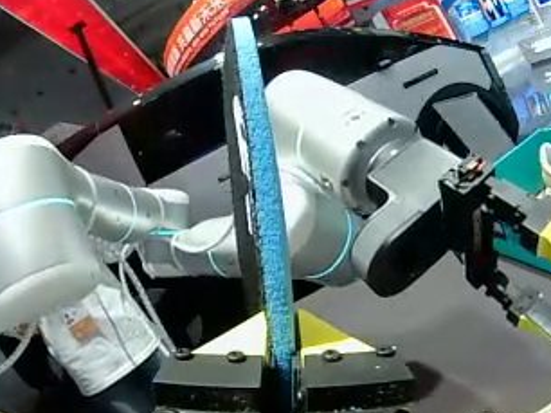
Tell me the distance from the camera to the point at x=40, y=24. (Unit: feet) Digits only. 16.0
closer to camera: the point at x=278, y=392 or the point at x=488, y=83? point at x=278, y=392
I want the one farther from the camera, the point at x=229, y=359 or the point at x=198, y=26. point at x=198, y=26
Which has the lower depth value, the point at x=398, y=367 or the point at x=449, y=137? point at x=398, y=367
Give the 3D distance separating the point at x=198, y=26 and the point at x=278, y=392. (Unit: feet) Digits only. 22.7
